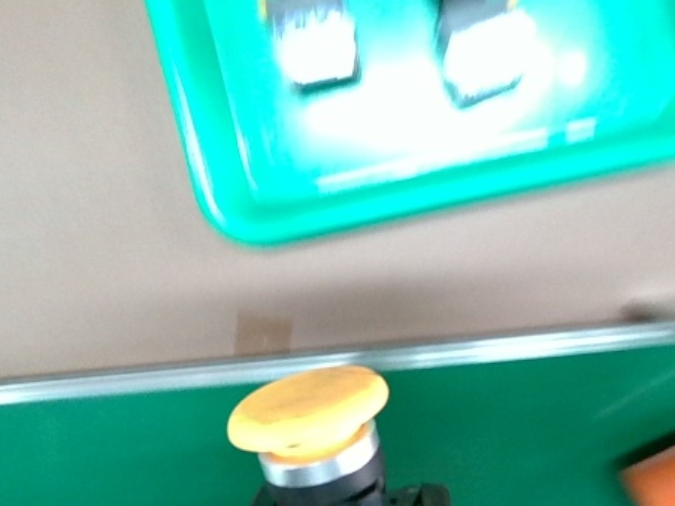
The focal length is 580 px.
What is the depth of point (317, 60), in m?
0.26
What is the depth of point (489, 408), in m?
0.24
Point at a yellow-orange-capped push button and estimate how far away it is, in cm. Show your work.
Position in the image: (302, 417)
Edges: (231, 439), (387, 392)
Apparent size = sqrt((387 - 231)**2 + (439 - 392)**2) = 163 px
Real size ~ 3.8 cm
Depth = focal length * real size / apparent size = 580 * 3.8 / 163 = 13.5 cm
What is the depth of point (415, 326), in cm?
30.5
